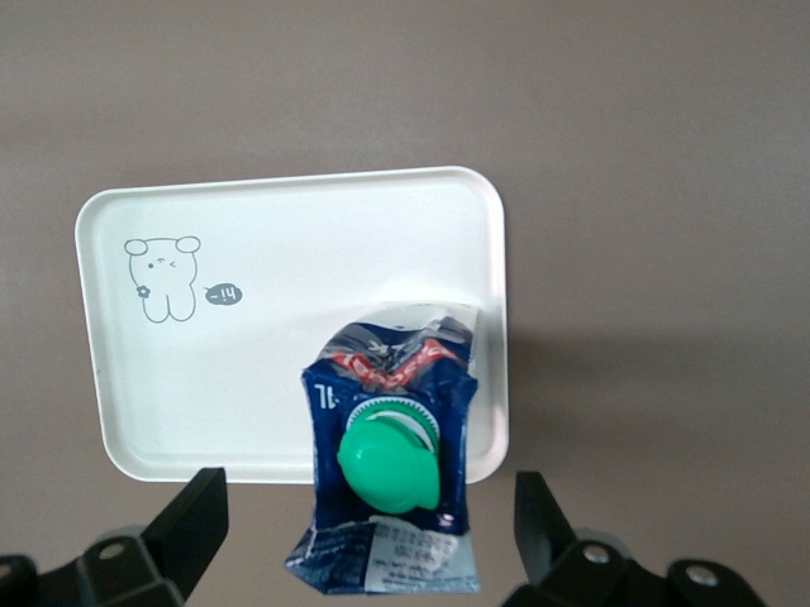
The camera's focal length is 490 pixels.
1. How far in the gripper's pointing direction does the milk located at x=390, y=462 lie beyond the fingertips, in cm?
0.6
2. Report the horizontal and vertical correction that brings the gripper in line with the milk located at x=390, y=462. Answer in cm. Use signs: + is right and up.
[0.5, 0.5]
